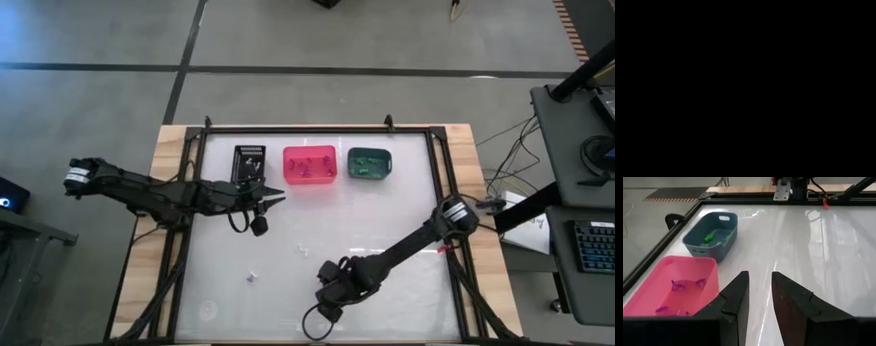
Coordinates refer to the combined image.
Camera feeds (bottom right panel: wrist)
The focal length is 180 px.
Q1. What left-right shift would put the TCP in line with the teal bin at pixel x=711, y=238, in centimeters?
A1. Left by 11 cm.

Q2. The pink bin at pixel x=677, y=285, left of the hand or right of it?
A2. Left.

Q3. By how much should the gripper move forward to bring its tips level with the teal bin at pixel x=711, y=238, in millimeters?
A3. 387 mm.

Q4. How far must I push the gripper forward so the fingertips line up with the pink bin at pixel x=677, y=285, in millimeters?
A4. 240 mm.

